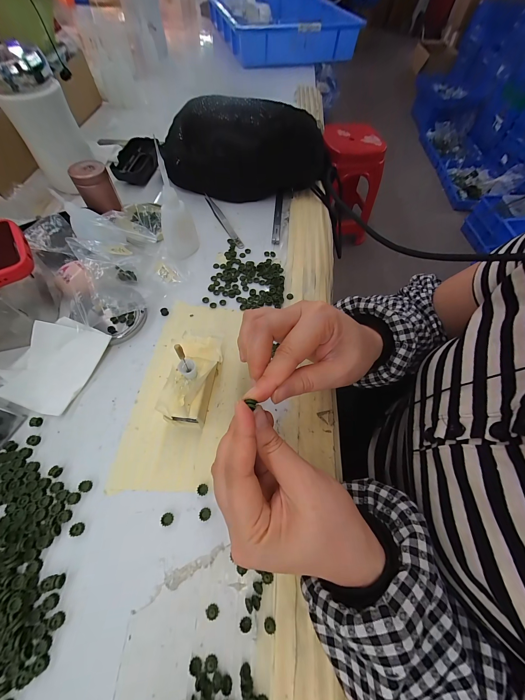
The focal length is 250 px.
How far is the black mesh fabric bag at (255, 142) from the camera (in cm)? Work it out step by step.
Opposite edges: (160, 146), (331, 161)
Actual span across the line of sight: about 26.0 cm
Span in the image = sqrt((331 - 160)^2 + (161 - 146)^2) = 172 px
Depth = focal length * actual span / span in the image = 250 * 26.0 / 172 = 37.8 cm
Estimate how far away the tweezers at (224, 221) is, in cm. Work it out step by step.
Opposite edges: (206, 195), (241, 248)
Actual span across the line of sight: about 9.7 cm
Span in the image = sqrt((241 - 206)^2 + (248 - 195)^2) = 64 px
Depth = focal length * actual span / span in the image = 250 * 9.7 / 64 = 37.9 cm
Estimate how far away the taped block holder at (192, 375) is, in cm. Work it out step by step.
Opposite edges: (202, 337), (177, 422)
Actual span across the line of sight: about 8.4 cm
Span in the image = sqrt((202 - 177)^2 + (422 - 337)^2) = 89 px
Depth = focal length * actual span / span in the image = 250 * 8.4 / 89 = 23.6 cm
